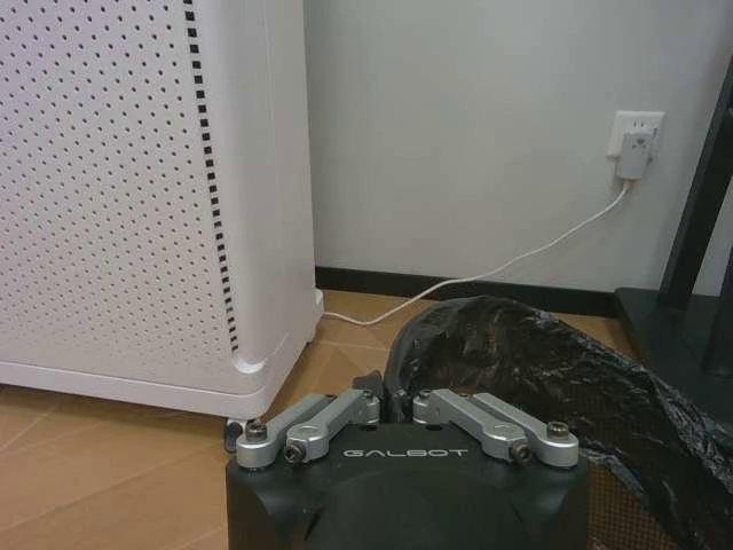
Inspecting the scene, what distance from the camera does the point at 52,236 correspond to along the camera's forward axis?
0.553 meters

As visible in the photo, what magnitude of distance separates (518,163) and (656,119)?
252 mm

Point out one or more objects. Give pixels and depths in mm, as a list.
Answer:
- wall socket (637, 122): 831 mm

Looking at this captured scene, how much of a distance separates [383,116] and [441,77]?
138mm

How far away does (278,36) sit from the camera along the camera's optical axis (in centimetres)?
56.3

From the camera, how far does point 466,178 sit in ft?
3.115

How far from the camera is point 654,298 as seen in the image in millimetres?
891

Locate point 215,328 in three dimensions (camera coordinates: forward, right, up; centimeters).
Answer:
(56.5, -19.3, -5.7)

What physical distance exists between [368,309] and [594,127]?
1.939 feet

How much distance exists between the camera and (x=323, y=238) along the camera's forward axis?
1081mm

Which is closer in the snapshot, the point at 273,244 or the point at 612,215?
the point at 273,244

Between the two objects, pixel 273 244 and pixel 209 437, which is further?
pixel 209 437

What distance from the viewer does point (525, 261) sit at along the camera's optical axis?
0.998 metres

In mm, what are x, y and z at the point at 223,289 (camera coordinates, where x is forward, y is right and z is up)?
(540, -174, -8)

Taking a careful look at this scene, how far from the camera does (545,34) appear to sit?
0.812 metres

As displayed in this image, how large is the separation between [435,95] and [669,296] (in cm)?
59.0

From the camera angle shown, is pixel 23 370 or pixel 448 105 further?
pixel 448 105

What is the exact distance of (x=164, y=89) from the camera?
45.1 cm
